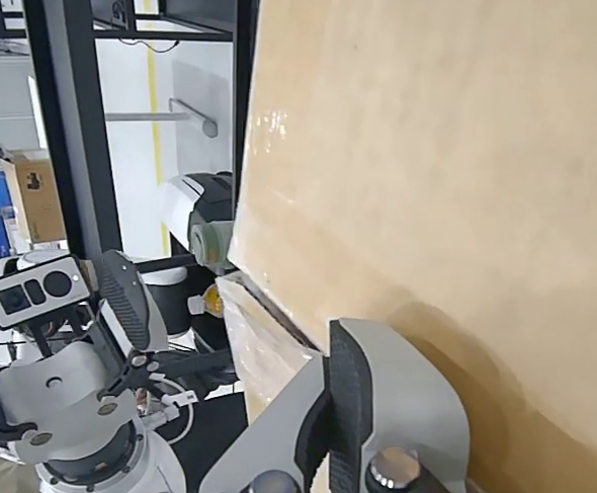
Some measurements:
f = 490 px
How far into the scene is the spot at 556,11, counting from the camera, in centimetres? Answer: It's roughly 8.3cm from the lens.
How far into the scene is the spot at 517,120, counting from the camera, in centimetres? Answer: It's roughly 9.2cm from the lens.
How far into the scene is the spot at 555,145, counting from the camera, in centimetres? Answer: It's roughly 8.6cm from the lens.
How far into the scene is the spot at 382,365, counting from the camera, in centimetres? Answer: It's roughly 9.3cm from the lens.
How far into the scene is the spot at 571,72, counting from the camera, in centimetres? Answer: It's roughly 8.2cm from the lens.
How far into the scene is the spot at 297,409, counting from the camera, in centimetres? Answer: It's roughly 10.2cm from the lens.
